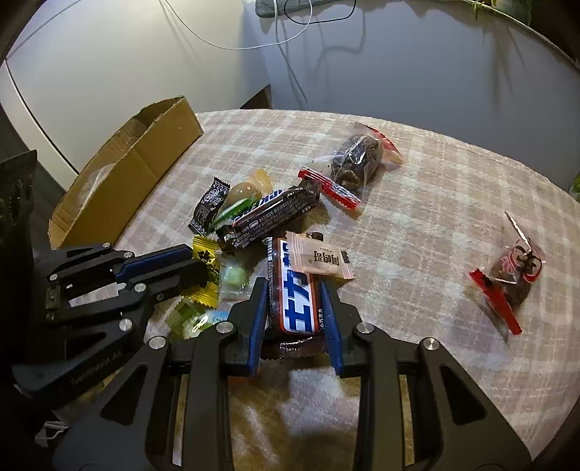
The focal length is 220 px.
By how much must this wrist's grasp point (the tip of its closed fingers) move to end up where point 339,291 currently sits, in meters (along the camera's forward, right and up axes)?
(0.000, 0.028, -0.001)

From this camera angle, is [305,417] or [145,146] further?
[145,146]

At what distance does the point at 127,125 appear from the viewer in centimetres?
29.1

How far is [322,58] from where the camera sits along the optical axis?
0.50 metres

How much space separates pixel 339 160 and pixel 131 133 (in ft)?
1.24

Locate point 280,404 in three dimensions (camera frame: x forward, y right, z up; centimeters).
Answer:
(9.8, -0.7, -9.9)

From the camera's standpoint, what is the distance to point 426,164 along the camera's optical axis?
0.538 feet

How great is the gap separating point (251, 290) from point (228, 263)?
0.03 meters

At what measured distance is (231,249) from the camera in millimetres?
153

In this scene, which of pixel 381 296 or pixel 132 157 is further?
pixel 132 157

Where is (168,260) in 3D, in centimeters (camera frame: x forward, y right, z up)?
(13.2, -8.2, -2.1)

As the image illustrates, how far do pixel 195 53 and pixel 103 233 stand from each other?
1.566ft

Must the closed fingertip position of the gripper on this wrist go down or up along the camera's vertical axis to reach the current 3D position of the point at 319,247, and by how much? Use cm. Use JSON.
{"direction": "up", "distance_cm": 2.5}

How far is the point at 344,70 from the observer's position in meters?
0.51

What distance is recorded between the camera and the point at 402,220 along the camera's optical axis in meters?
0.14

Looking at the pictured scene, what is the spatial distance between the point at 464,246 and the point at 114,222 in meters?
0.33

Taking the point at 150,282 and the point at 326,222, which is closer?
the point at 150,282

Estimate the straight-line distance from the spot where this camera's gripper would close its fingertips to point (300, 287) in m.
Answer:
0.02

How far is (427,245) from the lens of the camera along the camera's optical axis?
13.0 centimetres

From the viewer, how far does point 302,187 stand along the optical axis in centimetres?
15.1

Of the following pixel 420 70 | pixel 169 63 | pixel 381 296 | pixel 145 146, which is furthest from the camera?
pixel 420 70

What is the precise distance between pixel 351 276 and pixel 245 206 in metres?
0.09

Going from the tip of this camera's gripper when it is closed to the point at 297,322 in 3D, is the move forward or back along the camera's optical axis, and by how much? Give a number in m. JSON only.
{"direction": "back", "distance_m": 0.030}

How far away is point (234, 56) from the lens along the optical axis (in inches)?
19.14

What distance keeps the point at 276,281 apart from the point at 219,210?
90 mm

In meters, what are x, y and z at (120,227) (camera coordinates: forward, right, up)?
(0.206, -0.199, 0.002)

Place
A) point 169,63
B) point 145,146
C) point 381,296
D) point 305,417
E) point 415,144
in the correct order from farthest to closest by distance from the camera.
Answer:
1. point 169,63
2. point 145,146
3. point 415,144
4. point 381,296
5. point 305,417
